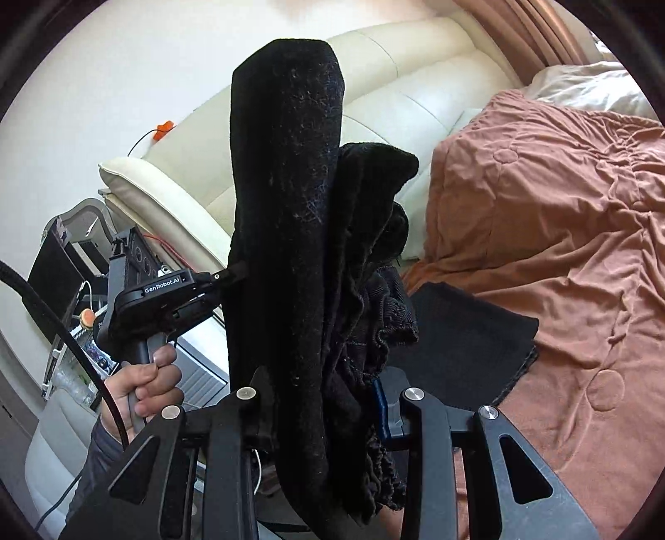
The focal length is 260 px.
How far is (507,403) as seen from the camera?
175 millimetres

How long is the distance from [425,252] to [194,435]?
1.199 ft

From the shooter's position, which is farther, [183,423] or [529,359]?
[529,359]

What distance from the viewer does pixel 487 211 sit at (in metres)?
0.29

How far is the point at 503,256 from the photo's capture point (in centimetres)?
28.4

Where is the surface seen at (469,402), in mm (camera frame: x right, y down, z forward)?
(135, 117, 201)

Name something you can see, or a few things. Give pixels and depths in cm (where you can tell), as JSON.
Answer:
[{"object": "folded dark garment", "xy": [465, 344], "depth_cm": 25.2}, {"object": "brown quilt", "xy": [560, 207]}, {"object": "pants", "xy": [290, 199], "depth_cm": 8.2}]

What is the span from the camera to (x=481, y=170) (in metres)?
0.32

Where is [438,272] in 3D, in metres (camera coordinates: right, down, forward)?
(0.158, -0.010, 0.347)

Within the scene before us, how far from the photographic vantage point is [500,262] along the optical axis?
0.29 metres

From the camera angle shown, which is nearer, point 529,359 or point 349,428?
point 349,428

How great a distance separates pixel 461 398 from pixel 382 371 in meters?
0.18

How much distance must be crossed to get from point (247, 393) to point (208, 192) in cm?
59.7

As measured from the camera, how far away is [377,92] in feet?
2.14

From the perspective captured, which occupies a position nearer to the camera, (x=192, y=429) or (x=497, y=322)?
(x=192, y=429)

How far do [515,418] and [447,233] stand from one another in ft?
0.83

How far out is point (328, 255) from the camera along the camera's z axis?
0.297 ft

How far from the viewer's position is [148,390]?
6.15 inches
